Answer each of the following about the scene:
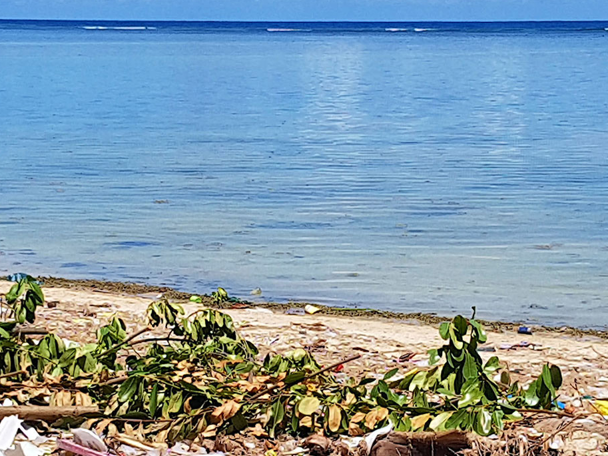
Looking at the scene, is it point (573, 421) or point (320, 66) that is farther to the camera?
point (320, 66)

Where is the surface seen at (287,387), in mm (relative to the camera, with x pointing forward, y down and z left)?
(5158, 720, 75)

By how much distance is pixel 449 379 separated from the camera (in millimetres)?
5084

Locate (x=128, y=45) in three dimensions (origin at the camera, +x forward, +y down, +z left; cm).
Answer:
(7437, -1169, 1125)

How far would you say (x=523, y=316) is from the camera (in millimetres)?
8453

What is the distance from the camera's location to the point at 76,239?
1171 cm

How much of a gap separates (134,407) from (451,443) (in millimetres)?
1447

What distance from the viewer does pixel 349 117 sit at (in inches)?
944

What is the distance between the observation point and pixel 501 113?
24709 mm

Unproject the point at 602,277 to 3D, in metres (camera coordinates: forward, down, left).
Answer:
(9.63, 0.42, -2.53)

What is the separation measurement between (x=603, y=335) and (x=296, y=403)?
353cm

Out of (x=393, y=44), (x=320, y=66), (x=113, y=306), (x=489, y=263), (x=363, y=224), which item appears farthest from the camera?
(x=393, y=44)

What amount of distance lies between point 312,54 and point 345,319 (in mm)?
51884

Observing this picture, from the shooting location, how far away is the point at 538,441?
473cm

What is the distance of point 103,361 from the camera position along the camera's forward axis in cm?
556

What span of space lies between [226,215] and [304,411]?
310 inches

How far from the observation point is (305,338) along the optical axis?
24.0ft

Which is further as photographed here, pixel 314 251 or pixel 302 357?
pixel 314 251

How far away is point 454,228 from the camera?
38.7 feet

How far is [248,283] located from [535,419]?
491 centimetres

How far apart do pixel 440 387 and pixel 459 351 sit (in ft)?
0.62

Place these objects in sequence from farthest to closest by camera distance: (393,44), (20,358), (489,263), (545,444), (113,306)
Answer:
(393,44) > (489,263) > (113,306) > (20,358) > (545,444)

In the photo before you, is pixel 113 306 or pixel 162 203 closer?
pixel 113 306
